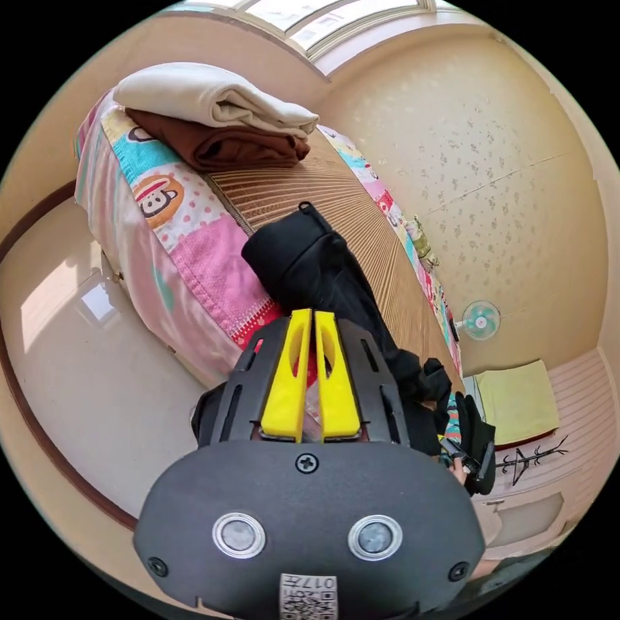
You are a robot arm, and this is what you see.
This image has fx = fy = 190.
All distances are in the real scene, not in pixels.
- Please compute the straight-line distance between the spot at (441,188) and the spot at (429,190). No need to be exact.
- ~10 cm
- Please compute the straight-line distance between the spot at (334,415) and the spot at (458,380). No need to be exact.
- ~141 cm
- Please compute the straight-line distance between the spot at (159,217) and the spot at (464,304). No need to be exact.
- ~199 cm
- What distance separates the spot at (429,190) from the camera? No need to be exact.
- ~108 cm
